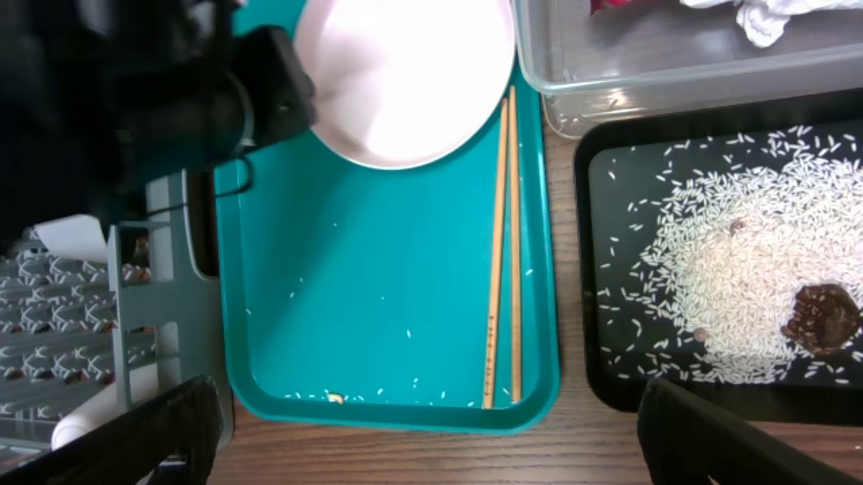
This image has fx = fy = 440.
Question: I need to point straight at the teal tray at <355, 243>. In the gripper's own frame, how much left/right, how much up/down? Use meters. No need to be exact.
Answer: Left 0.06 meters, then down 0.09 meters.

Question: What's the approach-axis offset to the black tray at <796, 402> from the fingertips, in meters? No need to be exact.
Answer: 0.14 meters.

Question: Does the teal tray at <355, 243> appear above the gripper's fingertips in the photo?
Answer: Yes.

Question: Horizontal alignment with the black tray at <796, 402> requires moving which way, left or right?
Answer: Right.

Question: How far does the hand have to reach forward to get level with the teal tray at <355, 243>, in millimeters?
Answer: 272 millimeters.

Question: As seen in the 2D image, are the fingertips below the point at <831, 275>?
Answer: Yes.

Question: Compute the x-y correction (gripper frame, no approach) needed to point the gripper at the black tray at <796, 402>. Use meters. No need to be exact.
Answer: Right 0.23 meters, then down 0.13 meters.

